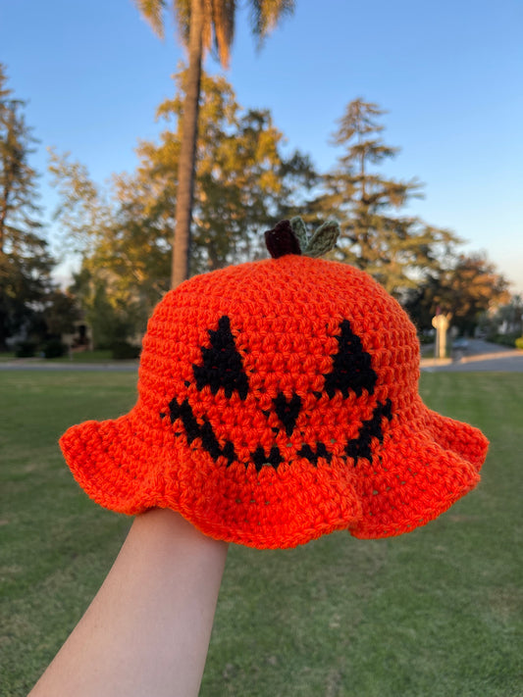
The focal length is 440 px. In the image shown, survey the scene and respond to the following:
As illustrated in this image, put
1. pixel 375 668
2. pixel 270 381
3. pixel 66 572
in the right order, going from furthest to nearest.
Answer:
pixel 66 572
pixel 375 668
pixel 270 381

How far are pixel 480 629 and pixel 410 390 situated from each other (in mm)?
1806

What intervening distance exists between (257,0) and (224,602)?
349 inches

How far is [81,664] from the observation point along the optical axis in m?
0.59

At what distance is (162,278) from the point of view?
1516 cm

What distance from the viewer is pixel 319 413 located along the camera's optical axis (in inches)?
33.4

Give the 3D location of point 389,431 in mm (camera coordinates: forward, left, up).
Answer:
(905, -263, -172)

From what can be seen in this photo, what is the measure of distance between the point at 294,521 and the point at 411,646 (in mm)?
1735

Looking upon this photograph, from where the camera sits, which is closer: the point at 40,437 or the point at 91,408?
the point at 40,437

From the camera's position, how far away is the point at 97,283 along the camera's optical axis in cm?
2083

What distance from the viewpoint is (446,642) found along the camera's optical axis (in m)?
2.00

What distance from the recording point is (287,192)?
58.2ft

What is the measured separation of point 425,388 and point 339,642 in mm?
8766

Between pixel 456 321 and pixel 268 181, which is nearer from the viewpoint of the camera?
pixel 268 181

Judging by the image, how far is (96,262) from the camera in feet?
52.0

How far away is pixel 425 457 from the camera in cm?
87

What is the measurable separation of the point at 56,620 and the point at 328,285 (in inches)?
86.1

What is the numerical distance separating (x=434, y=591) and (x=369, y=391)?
2074 millimetres

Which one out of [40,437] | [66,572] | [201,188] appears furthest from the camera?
[201,188]

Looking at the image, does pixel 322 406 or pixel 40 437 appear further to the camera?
pixel 40 437

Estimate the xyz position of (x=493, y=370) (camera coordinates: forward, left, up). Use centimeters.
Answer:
(1608, -848, -79)

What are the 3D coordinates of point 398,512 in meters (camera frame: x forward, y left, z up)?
(0.84, -0.26, -0.31)

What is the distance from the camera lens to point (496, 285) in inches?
1176
